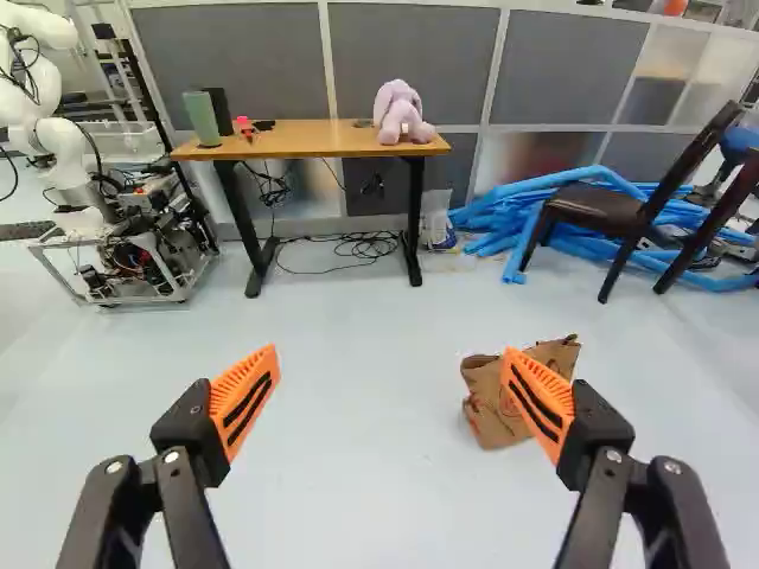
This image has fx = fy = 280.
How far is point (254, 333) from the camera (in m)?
1.302
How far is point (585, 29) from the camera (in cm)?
136.1
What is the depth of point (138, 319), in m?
1.349
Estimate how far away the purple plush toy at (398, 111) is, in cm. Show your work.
Real size ≈ 23.6 cm
Edge pixels: (388, 82), (408, 138)
Apparent size = sqrt((408 - 388)^2 + (138 - 82)^2) = 59 px
Depth = focal length * real size / apparent size = 280 * 23.6 / 59 = 112.0 cm
